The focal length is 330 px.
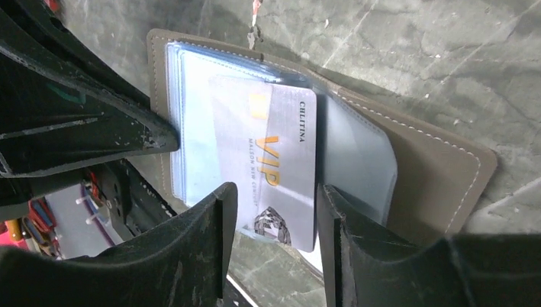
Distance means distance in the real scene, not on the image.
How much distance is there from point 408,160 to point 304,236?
65 millimetres

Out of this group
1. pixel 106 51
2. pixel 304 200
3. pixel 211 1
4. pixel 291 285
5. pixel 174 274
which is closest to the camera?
pixel 174 274

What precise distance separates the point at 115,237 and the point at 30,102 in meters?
0.31

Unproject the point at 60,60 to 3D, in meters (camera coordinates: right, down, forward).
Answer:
(-0.097, -0.043, 0.157)

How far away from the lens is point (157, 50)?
0.16 metres

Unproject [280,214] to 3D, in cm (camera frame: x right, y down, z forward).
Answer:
(0.5, 2.9, 16.0)

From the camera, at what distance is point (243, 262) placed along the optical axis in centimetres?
23.3

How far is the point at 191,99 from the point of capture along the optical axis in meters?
0.16

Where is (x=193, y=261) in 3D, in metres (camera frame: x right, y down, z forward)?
(-0.019, 0.027, 0.085)

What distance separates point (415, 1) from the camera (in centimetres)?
10.2

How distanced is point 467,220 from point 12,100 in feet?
0.67

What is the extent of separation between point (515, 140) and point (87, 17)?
0.32 metres

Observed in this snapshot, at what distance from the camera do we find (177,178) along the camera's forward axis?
19.9cm

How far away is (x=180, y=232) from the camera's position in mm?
92

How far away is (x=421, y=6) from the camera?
0.10 meters

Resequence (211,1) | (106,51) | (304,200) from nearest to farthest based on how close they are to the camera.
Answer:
(304,200)
(211,1)
(106,51)

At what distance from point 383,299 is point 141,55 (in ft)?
0.78

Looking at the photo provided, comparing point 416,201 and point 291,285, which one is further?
point 291,285

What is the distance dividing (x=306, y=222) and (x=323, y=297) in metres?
0.06

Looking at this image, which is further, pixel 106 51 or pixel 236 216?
pixel 106 51

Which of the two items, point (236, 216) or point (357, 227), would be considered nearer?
point (357, 227)

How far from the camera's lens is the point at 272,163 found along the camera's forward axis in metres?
0.15

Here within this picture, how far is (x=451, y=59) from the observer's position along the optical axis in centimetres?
10.0
